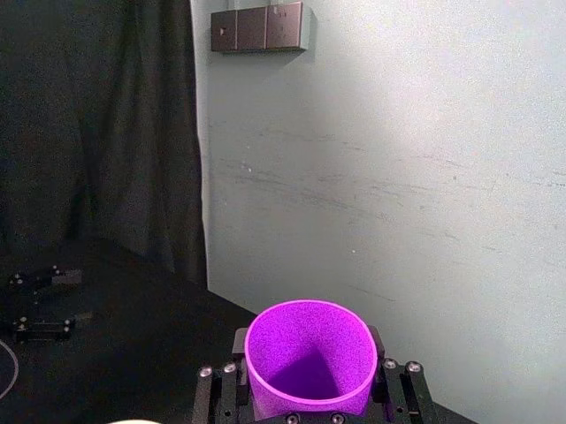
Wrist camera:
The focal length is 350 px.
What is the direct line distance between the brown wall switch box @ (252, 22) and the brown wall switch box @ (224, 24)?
About 0.086 meters
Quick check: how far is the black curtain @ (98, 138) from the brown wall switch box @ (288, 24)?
About 0.527 meters
